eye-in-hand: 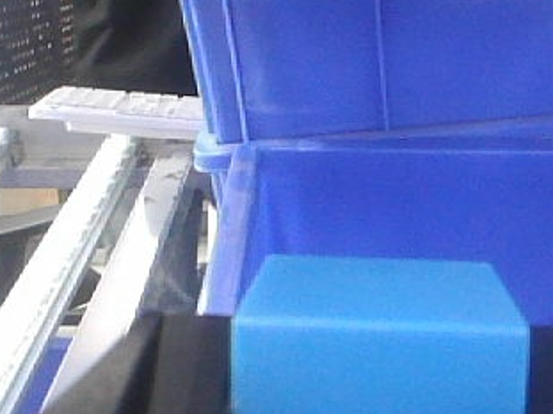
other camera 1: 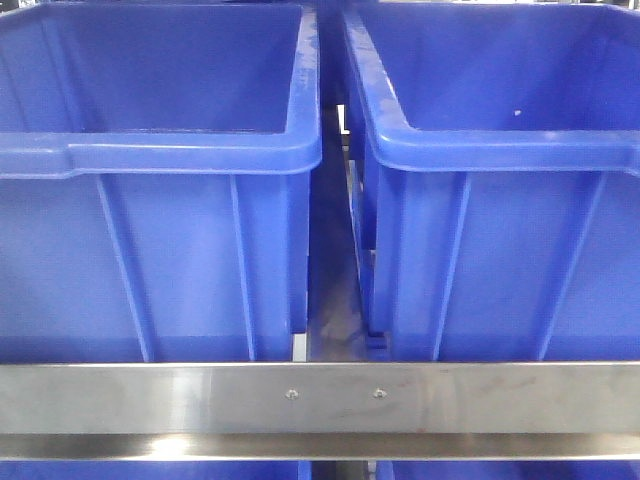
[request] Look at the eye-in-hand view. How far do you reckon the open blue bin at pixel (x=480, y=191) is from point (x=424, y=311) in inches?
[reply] about 20.0 inches
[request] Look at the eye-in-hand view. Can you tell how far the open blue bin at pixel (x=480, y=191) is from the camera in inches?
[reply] about 23.6 inches
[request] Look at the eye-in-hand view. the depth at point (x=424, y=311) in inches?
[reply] about 4.2 inches
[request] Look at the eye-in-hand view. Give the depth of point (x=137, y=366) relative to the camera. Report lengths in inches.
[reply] about 4.1 inches
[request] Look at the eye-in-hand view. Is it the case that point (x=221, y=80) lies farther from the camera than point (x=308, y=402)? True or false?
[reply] true
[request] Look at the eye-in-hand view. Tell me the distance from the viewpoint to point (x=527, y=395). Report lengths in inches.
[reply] about 4.0 inches
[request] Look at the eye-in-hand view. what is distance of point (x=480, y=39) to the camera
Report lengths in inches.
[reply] about 23.1 inches
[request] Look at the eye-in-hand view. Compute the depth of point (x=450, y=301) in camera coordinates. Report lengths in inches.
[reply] about 4.3 inches
